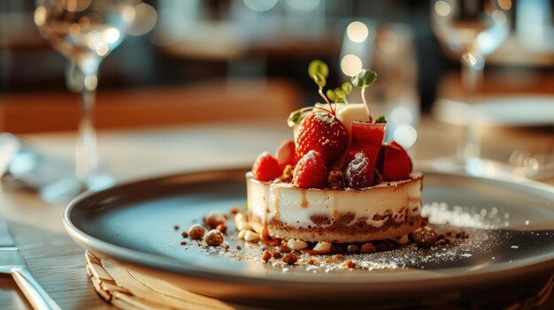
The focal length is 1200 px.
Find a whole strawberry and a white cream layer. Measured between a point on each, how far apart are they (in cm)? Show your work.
Whole strawberry: pixel (322, 137), depth ≈ 60.7 cm
White cream layer: pixel (333, 202), depth ≈ 61.0 cm
Gap in the image plane ≈ 3.4 cm
Depth gap = 61.0 − 60.7 = 0.3 cm
Straight-line distance = √(gap in the image plane² + depth gap²) = √(3.4² + 0.3²) = 3.4 cm
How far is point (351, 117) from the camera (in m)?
0.63
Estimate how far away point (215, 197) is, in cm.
69.7
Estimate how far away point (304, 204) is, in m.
0.61
